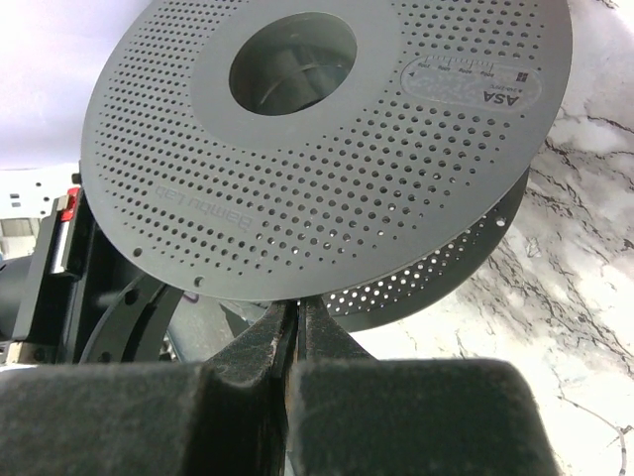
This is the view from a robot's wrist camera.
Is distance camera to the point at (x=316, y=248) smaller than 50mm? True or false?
false
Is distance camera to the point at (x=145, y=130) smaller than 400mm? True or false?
true
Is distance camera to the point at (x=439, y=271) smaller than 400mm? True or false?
true
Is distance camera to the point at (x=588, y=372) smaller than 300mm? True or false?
true
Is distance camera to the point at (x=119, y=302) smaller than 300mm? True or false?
true
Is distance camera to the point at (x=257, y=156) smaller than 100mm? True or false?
false
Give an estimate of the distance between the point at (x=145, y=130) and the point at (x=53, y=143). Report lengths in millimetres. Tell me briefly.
roughly 756mm
